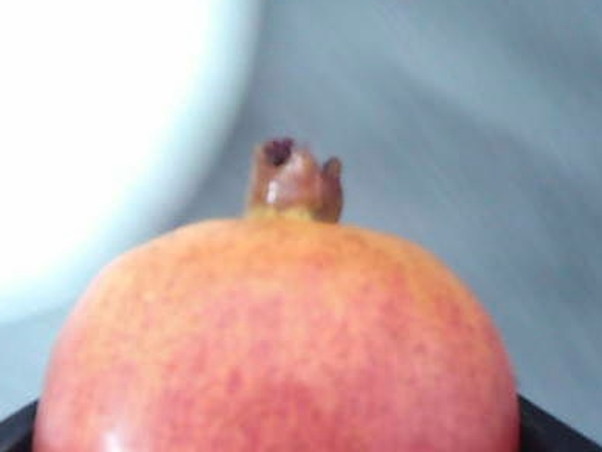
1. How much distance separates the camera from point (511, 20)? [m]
Around 0.189 m.
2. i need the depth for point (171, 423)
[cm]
Somewhere near 8.1 cm.
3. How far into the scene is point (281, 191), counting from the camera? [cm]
Its depth is about 10.7 cm.
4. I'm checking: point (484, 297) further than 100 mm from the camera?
Yes.
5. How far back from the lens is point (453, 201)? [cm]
Approximately 19.2 cm.
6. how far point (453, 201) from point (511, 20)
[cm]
I get 4.9 cm.
